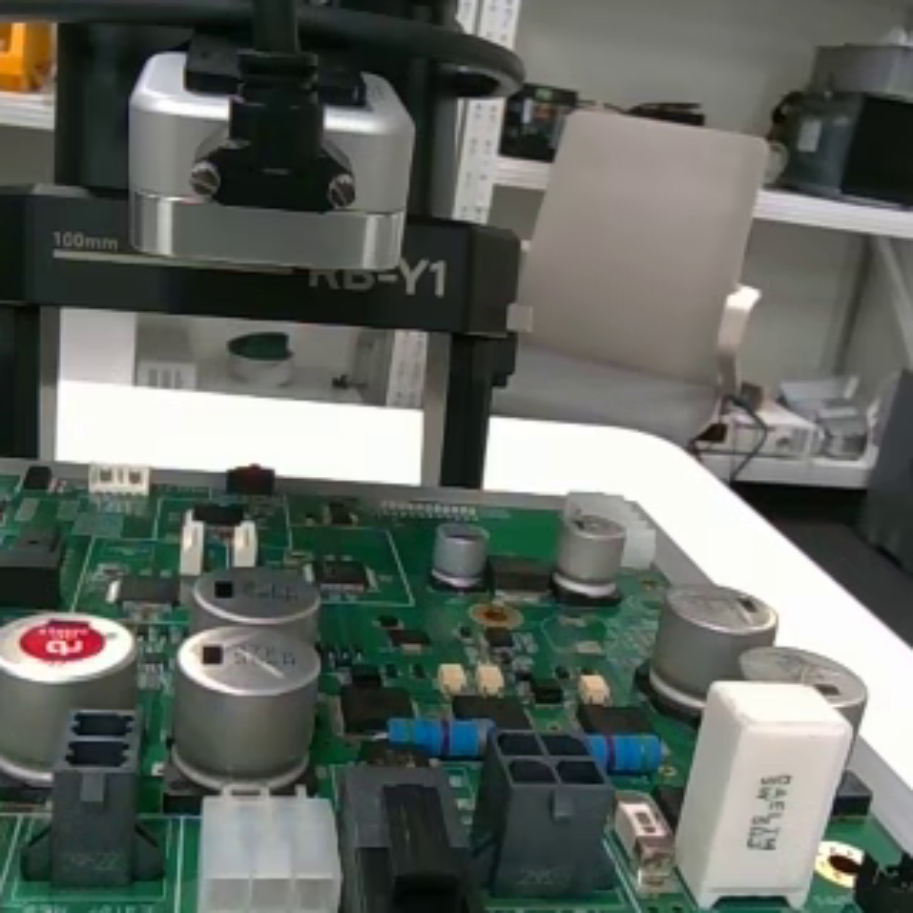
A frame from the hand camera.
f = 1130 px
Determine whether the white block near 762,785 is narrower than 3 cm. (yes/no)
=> Yes.
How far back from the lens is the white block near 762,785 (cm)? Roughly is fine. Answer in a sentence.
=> The white block near 762,785 sits about 13 cm away.
